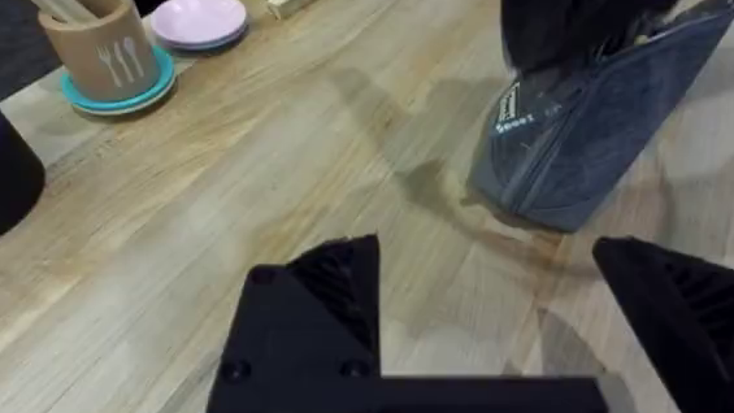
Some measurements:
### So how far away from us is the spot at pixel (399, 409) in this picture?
7.7 centimeters

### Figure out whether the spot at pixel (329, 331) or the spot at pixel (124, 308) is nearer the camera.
The spot at pixel (329, 331)

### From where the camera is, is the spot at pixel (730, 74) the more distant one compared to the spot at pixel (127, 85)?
Yes

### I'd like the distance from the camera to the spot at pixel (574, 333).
25.6 centimeters

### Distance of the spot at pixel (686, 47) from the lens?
28.9 centimeters

